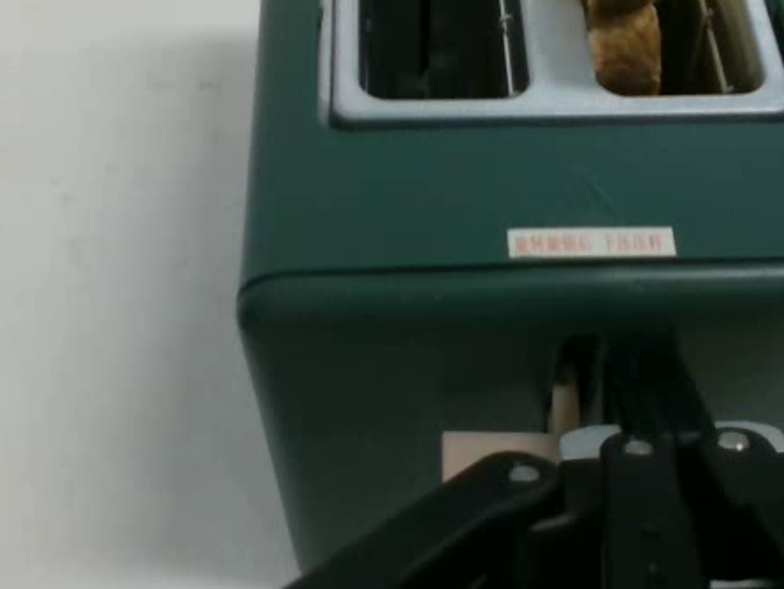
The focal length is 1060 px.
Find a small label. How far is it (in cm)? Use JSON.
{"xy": [591, 243], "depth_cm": 19.7}
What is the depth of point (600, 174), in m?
0.206
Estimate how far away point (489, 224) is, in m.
0.199
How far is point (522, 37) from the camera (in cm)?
22.9
